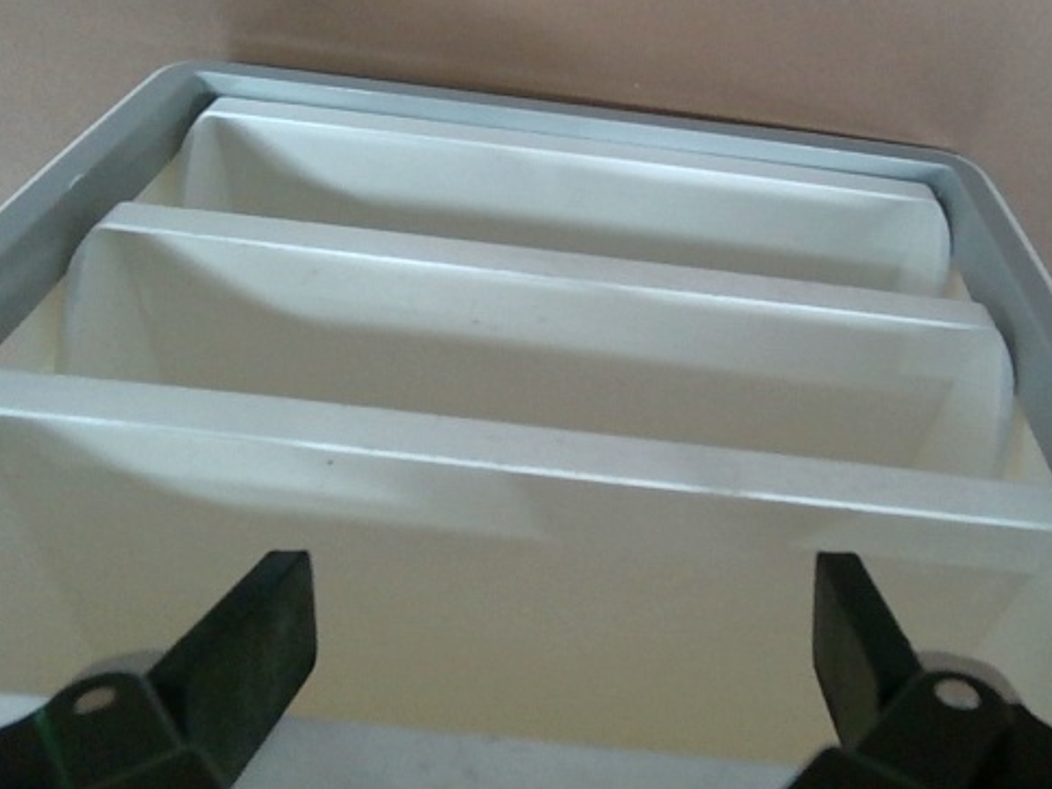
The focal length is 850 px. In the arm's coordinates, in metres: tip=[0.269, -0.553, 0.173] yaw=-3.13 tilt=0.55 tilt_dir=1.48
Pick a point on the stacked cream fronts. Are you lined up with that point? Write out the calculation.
Stacked cream fronts: pixel (545, 345)
Going straight down, the gripper lands at: (576, 504)
Offset right in the image ≈ -0.016 m
Offset up in the image ≈ -0.015 m (as if seen from straight overhead; perspective puts the point's pixel above the landing spot)
Image right, in the arm's axes = (cos(yaw), sin(yaw)) = (cos(-3.13), sin(-3.13)) = (-1.000, -0.012)
Image up, in the arm's axes = (-sin(yaw), cos(yaw)) = (0.012, -1.000)
Move = offset right * image right + offset up * image up = -0.016 * (-1.000, -0.012) + (-0.015) * (0.012, -1.000) = (0.016, 0.015) m
New position = tip + move = (0.269, -0.553) + (0.016, 0.015) = (0.285, -0.538) m
Length of the move = sqrt(0.016^2 + 0.015^2) = 0.022 m
Lined up (within 0.02 m)? 0.022 >= 0.02, so no
